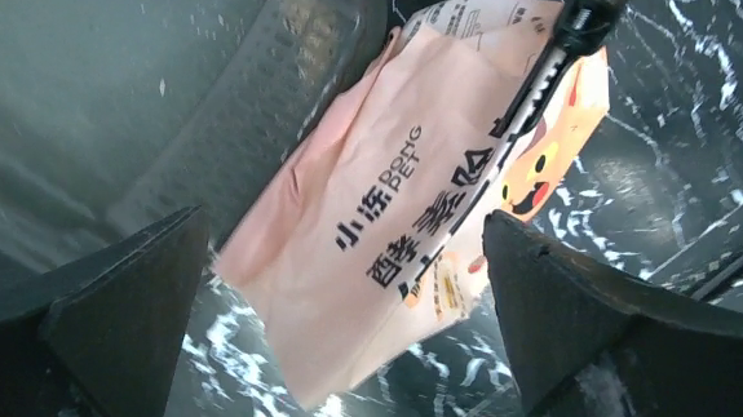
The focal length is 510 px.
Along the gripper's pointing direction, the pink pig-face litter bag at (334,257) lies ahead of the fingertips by 2.9 cm.
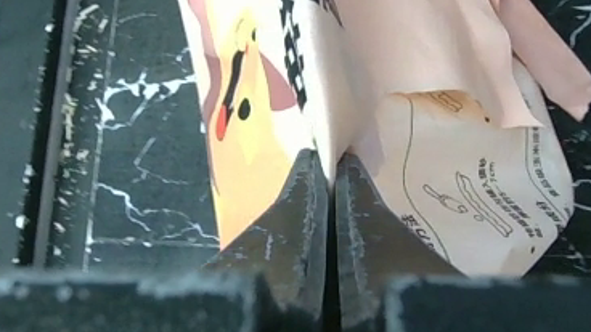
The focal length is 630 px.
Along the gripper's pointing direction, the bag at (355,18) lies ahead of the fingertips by 4.2 cm.
